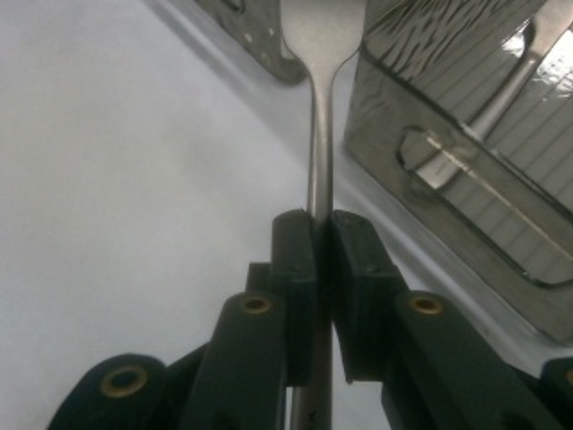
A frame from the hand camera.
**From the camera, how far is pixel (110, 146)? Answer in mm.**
221 millimeters.

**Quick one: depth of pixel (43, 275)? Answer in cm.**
19.7 centimeters.

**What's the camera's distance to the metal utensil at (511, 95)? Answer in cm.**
22.6 centimeters.

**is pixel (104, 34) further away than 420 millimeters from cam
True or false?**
False.

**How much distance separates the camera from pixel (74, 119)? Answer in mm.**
228 millimeters.

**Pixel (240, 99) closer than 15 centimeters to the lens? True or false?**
False.

